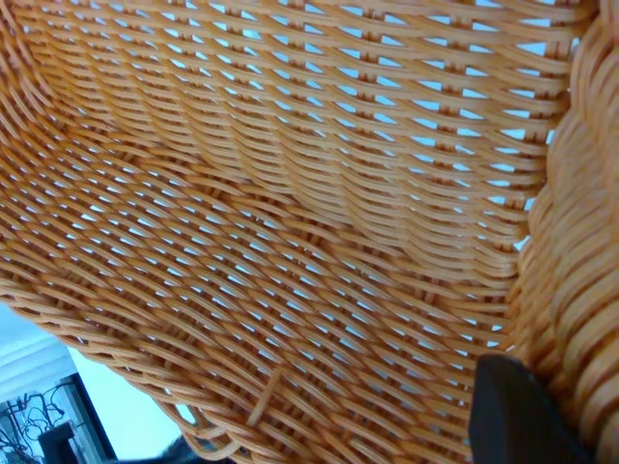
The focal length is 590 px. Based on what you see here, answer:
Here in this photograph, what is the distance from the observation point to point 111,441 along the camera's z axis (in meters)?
0.927

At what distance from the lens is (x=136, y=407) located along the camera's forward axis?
2.649 ft
